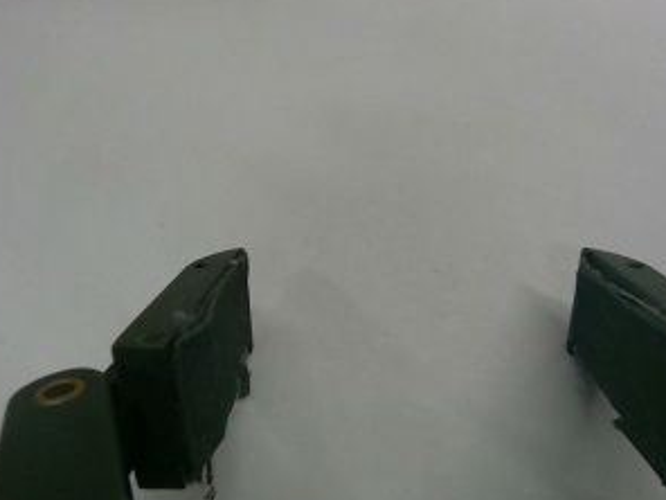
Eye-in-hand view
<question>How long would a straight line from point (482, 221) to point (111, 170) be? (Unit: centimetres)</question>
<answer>10.2 cm.</answer>
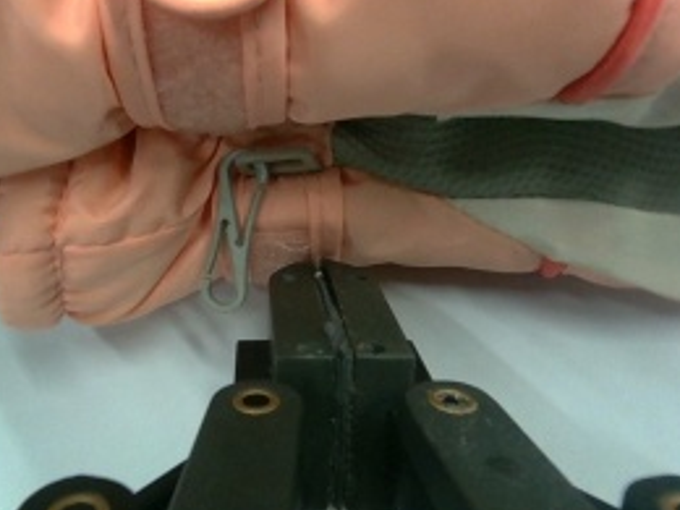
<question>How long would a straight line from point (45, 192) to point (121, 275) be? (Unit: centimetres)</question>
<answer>2.3 cm.</answer>
